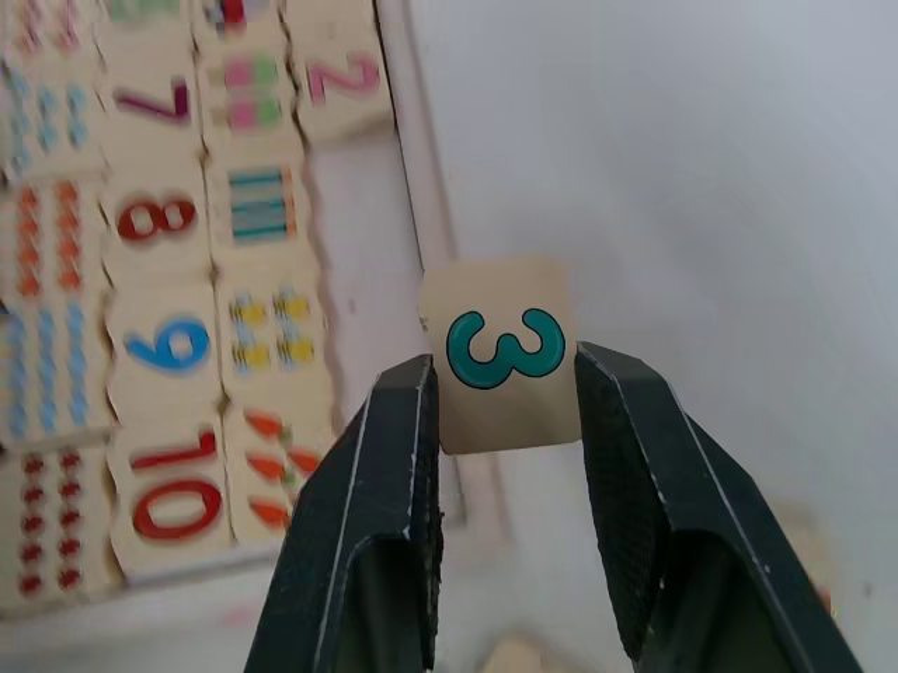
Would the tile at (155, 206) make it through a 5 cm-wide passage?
Yes.

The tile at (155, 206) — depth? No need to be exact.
15 cm.

